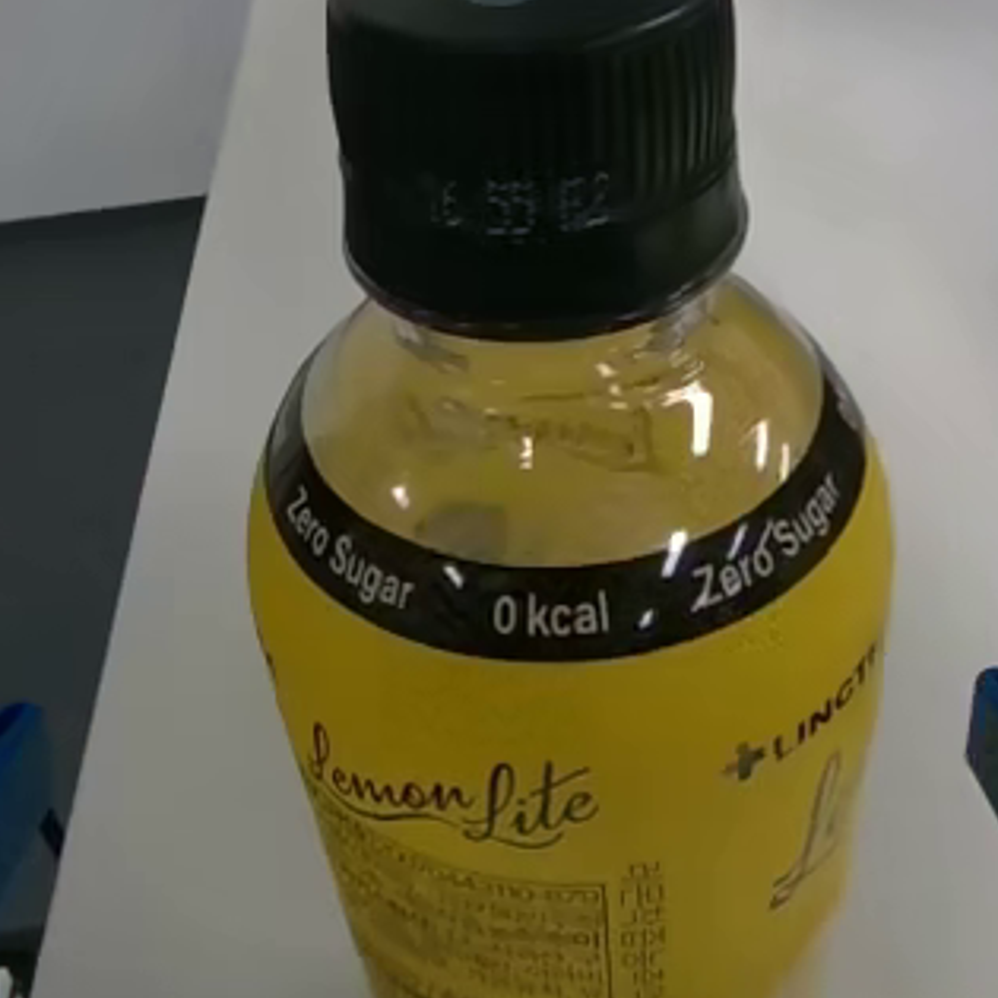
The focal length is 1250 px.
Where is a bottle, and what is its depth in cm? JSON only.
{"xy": [568, 613], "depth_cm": 9.4}
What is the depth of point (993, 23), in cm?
55.3
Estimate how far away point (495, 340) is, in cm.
9.1
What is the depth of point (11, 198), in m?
1.811
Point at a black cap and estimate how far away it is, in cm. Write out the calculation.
Pixel: (505, 118)
Edge pixels: (339, 132), (731, 110)
Apparent span = √((731 − 339)² + (132 − 110)²) = 393 px
Actual span ≈ 2.8 cm
Depth = focal length × actual span ÷ apparent span = 1250 × 2.8 ÷ 393 = 8.9 cm
